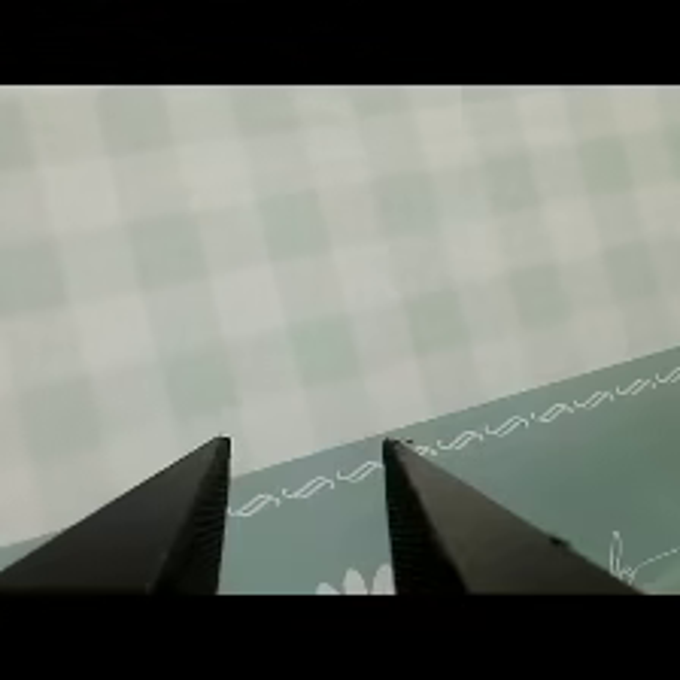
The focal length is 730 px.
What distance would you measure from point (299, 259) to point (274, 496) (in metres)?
0.139

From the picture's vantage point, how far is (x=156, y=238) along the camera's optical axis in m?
0.411

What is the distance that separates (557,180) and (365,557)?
0.276 meters

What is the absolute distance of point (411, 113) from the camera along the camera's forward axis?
1.517 feet

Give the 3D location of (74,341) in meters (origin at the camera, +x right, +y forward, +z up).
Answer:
(-0.131, 0.394, 0.006)

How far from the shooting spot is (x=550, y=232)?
1.582 feet

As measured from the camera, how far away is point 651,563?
478 millimetres

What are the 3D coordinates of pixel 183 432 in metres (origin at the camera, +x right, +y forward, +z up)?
(-0.074, 0.405, -0.045)

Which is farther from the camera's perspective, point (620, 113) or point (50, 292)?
point (620, 113)

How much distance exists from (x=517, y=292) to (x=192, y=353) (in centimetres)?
21.2

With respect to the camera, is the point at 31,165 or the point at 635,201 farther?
the point at 635,201

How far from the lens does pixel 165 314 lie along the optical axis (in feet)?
1.342

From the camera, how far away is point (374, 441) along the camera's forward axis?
43.6cm

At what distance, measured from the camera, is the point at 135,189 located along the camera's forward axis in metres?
0.411

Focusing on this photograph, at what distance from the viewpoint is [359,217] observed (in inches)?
17.60

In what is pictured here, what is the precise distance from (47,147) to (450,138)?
245 mm

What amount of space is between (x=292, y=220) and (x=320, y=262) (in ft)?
0.098

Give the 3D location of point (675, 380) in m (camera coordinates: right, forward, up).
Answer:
(0.244, 0.496, -0.020)

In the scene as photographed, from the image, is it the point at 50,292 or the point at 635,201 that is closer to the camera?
the point at 50,292

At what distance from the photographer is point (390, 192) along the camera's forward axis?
45.4 centimetres

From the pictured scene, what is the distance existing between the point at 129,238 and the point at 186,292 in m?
0.044
